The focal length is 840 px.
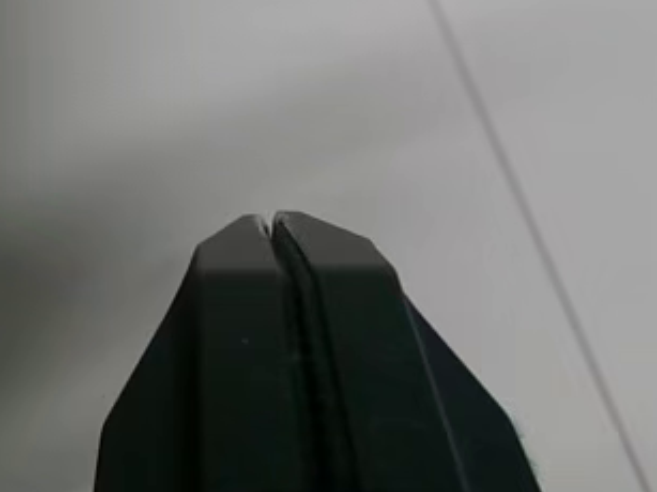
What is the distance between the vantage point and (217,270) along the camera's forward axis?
75mm

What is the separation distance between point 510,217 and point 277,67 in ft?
0.190

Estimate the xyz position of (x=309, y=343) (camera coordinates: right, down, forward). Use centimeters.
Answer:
(-0.2, 0.8, 7.1)

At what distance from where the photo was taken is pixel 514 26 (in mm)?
187

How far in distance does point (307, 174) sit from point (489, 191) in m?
0.042

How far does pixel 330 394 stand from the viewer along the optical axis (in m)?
0.066

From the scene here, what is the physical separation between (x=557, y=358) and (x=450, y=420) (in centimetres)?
11.6

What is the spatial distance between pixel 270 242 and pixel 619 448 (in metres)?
0.122

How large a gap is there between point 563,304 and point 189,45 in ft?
0.304

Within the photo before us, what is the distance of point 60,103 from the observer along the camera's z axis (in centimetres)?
13.2

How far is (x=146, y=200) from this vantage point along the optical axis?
0.136 m

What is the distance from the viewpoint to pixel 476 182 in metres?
0.175

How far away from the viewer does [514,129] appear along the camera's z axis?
0.597ft

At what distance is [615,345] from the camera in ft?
0.607

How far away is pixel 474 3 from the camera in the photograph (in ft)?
0.597

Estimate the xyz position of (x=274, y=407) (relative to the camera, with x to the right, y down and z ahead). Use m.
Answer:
(-0.004, 0.012, 0.064)

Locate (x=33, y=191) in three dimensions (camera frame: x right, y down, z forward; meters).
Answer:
(-0.046, -0.008, 0.127)

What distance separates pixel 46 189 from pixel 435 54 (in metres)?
0.087
